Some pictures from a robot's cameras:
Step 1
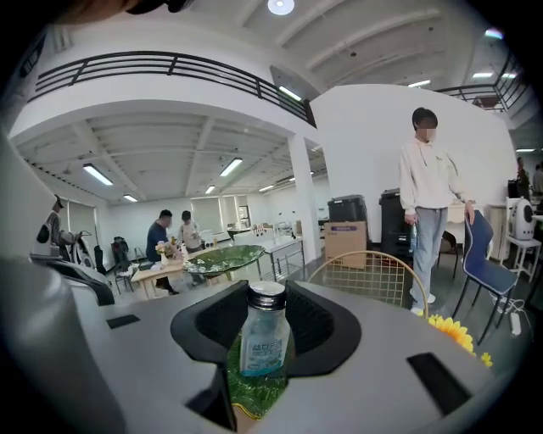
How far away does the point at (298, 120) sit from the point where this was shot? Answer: Around 2.17 m
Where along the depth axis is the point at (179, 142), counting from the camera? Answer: Around 1.94 m
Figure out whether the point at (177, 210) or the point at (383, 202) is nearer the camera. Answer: The point at (383, 202)
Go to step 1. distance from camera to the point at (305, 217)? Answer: Around 2.20 m
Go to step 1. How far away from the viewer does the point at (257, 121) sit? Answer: Around 1.62 m
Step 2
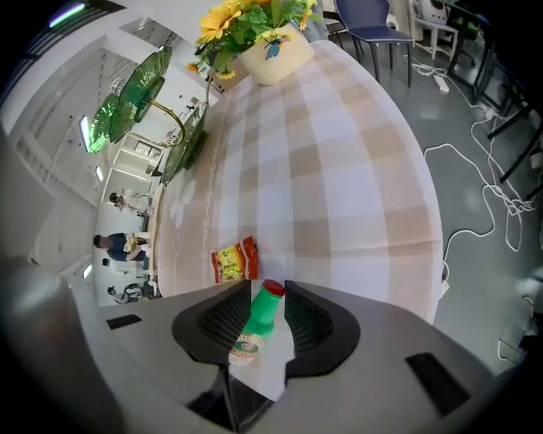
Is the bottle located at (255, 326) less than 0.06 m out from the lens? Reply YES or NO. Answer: NO
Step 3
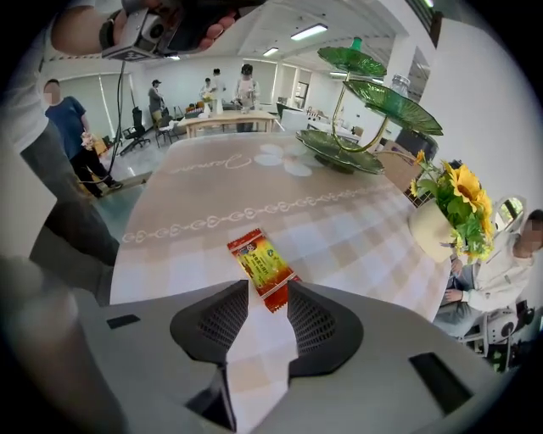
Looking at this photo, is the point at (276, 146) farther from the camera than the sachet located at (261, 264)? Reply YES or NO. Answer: YES
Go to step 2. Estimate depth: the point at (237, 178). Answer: Around 0.17 m
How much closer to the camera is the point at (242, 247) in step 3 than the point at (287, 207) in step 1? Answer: 5.94 m
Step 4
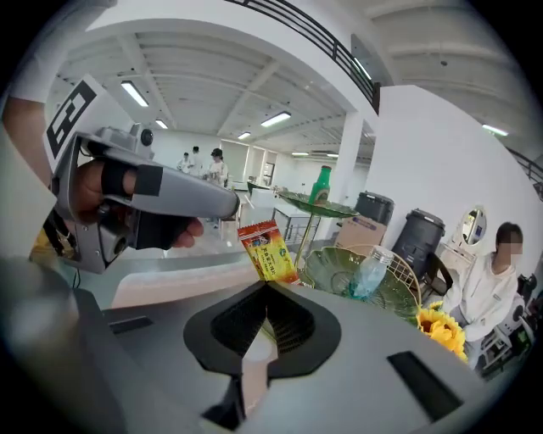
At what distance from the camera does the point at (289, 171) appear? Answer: Around 5.50 m
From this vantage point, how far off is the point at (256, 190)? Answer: Around 4.67 m
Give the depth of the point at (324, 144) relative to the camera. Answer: Around 4.23 m
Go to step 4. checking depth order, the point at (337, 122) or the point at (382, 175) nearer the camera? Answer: The point at (382, 175)
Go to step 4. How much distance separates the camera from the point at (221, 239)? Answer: Around 2.25 m
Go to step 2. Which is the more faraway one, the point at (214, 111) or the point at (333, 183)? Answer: The point at (214, 111)
